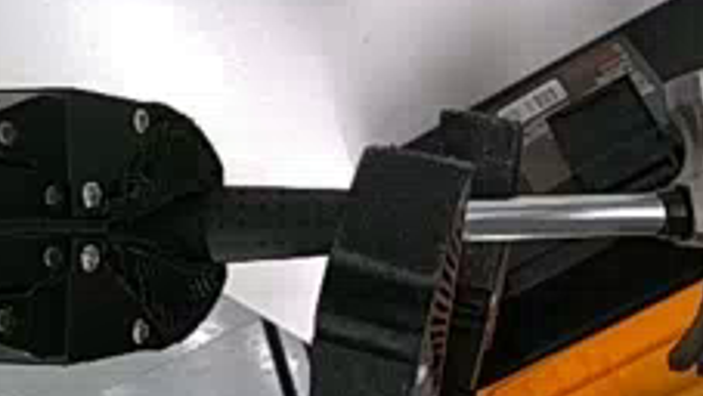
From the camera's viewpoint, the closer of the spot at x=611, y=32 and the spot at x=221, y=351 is the spot at x=611, y=32.
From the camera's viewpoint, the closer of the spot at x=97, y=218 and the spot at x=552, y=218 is the spot at x=97, y=218.
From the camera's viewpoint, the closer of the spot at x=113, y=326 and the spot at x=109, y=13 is the spot at x=113, y=326.
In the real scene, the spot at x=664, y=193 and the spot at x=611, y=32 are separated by 0.28 m, point to point.
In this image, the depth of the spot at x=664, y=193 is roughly 0.22 m.
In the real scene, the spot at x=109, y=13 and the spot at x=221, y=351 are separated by 2.34 m, point to point.
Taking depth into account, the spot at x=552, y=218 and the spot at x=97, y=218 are 0.14 m apart.
